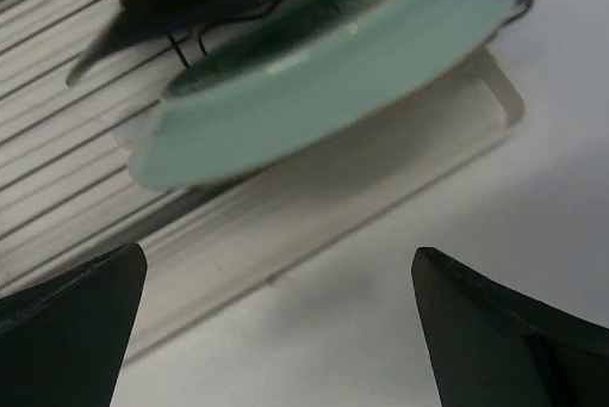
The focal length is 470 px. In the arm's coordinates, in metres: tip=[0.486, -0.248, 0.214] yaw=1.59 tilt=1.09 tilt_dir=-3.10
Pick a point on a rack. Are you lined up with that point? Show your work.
Rack: at (31, 193)
Spot straight below the gripper: (298, 278)
Offset right in the picture ≈ -0.192 m
Offset up in the picture ≈ 0.058 m
Picture right, in the arm's axes = (cos(yaw), sin(yaw)) = (cos(1.59), sin(1.59)) = (-0.019, 1.000)
Picture up, in the arm's axes = (-sin(yaw), cos(yaw)) = (-1.000, -0.019)
Move = offset right · picture right + offset up · picture up = -0.192 · (-0.019, 1.000) + 0.058 · (-1.000, -0.019) = (-0.054, -0.193) m
New position = tip + move = (0.486, -0.248) + (-0.054, -0.193) = (0.432, -0.441) m
Length of the move = √((-0.054)² + (-0.193)²) = 0.200 m
Lined up (within 0.02 m)? 0.200 ≥ 0.02, so no
